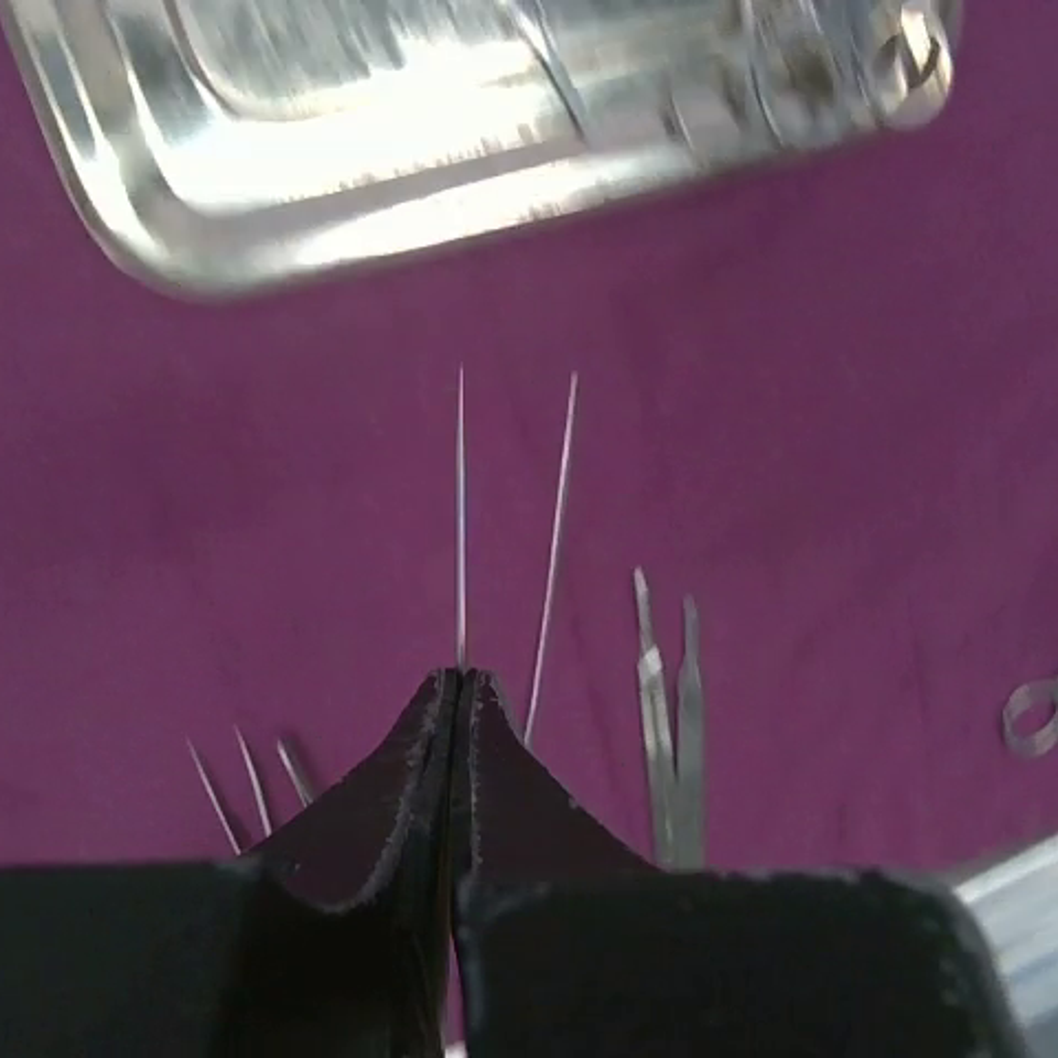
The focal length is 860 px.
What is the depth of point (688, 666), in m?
0.30
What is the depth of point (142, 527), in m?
0.25
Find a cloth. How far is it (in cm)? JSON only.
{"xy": [113, 523], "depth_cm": 24.8}
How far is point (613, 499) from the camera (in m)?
0.27
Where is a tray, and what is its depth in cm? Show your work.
Pixel: (245, 144)
Endpoints: (51, 147), (829, 147)
Size in the image = 829 - 51 = 778 px
True size ≈ 21.3 cm
Distance = focal length * true size / size in the image = 860 * 21.3 / 778 = 23.5 cm
